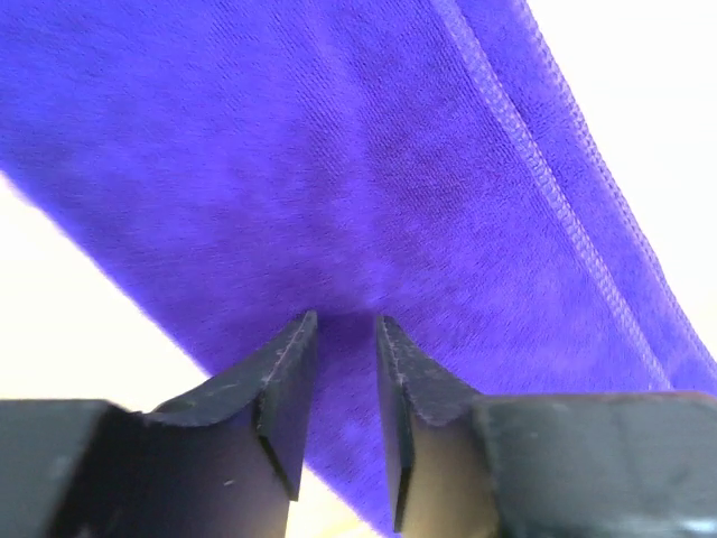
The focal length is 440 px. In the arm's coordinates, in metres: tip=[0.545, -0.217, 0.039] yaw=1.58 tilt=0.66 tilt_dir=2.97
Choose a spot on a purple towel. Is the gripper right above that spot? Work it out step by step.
Purple towel: pixel (262, 161)
Spot straight below the gripper: (343, 317)
Offset right in the picture: about -0.025 m
Offset up in the picture: about 0.053 m
Picture right, in the arm's axes = (cos(yaw), sin(yaw)) = (cos(1.58), sin(1.58)) = (-0.009, 1.000)
Picture up, in the arm's axes = (-sin(yaw), cos(yaw)) = (-1.000, -0.009)
Move = offset right * picture right + offset up * picture up = -0.025 * (-0.009, 1.000) + 0.053 * (-1.000, -0.009) = (-0.053, -0.025) m
New position = tip + move = (0.545, -0.217) + (-0.053, -0.025) = (0.492, -0.242) m
Length of the move = sqrt((-0.053)^2 + (-0.025)^2) = 0.059 m
Lined up (within 0.02 m)? 0.059 >= 0.02, so no
